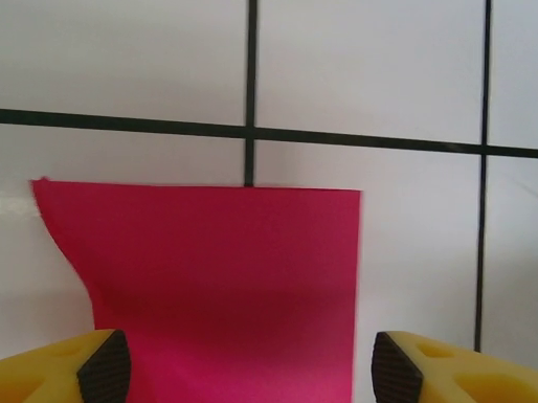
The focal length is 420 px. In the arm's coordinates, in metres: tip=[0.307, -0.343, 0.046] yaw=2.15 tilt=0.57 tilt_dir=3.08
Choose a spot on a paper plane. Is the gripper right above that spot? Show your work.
Paper plane: pixel (226, 291)
Where the gripper would land: (208, 309)
Gap right in the picture ≈ 0.006 m
Gap up in the picture ≈ 0.005 m
Picture right, in the arm's axes = (cos(yaw), sin(yaw)) = (cos(2.15), sin(2.15)) = (-0.547, 0.837)
Picture up, in the arm's axes = (-sin(yaw), cos(yaw)) = (-0.837, -0.547)
Move = gap right × picture right + gap up × picture up = 0.006 × (-0.547, 0.837) + 0.005 × (-0.837, -0.547) = (-0.007, 0.002) m
Goal = tip + move = (0.307, -0.343) + (-0.007, 0.002) = (0.300, -0.341) m
Distance to move = √((-0.007)² + 0.002²) = 0.007 m
Lined up (within 0.02 m)? 0.007 < 0.02, so yes
